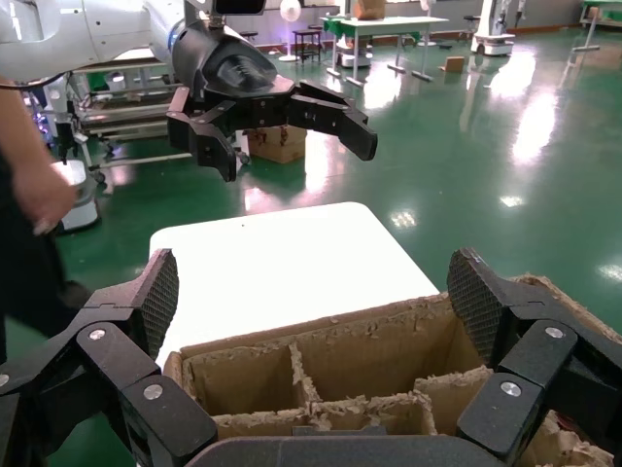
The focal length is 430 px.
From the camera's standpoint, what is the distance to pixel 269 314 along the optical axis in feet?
2.533

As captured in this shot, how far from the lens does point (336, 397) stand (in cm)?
45.0

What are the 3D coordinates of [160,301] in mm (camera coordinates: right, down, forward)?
(-45, 20, 123)

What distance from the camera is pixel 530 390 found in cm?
8.1

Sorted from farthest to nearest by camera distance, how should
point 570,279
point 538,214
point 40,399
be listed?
point 538,214, point 570,279, point 40,399

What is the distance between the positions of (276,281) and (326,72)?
442.9cm

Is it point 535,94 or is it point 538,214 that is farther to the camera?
point 535,94

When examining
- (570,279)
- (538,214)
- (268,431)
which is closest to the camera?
(268,431)

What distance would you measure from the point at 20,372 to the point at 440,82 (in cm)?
483.7

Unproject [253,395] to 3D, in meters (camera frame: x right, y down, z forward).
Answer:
(-0.058, 0.161, 0.417)

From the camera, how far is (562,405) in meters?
0.100

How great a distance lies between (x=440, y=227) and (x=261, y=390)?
1937 millimetres

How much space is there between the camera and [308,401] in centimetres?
35.3

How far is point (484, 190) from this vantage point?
2.543m

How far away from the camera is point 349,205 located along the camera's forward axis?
44.27 inches

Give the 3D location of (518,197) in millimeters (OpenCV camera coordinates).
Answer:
(1168, -205, 2472)

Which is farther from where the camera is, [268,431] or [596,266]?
[596,266]

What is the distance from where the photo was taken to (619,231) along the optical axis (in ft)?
7.197

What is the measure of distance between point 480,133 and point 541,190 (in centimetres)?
88.8

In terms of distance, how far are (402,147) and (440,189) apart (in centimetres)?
62.9

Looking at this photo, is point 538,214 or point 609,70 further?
point 609,70

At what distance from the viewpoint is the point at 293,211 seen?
1.096 metres

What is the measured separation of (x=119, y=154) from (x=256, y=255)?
8.554 feet
